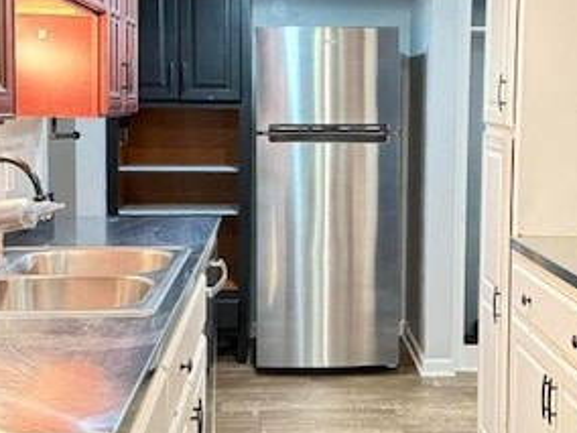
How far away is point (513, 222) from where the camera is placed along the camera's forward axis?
9.59 ft

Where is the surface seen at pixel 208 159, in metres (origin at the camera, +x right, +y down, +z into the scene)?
(-0.45, -0.33, 4.80)

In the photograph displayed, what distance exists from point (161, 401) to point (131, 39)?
1.78 meters

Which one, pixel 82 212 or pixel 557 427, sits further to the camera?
pixel 82 212

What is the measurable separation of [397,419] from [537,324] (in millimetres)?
1255

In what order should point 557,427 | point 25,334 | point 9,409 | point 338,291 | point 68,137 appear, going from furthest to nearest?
point 338,291 > point 68,137 > point 557,427 > point 25,334 > point 9,409

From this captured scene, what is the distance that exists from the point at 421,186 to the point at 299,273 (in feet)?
2.57

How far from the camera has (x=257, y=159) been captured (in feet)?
13.9

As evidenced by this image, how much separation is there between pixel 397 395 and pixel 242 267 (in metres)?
1.08

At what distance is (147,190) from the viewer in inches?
189

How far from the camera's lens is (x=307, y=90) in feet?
13.6

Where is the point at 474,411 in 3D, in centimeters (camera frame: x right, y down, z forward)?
(85, 88, 380)

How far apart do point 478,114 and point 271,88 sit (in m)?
1.19

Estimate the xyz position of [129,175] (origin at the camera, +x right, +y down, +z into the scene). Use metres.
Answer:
(-0.89, -0.24, 4.77)

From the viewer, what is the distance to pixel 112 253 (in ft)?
8.28

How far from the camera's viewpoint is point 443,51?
13.4ft

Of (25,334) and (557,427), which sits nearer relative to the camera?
(25,334)

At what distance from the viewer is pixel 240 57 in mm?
4366

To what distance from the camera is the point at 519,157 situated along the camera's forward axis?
2835 mm

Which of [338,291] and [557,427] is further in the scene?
[338,291]

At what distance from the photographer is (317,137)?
4.18 metres

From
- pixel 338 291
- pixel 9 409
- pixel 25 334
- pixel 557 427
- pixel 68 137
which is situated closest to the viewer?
pixel 9 409

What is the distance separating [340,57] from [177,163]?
1.23 metres
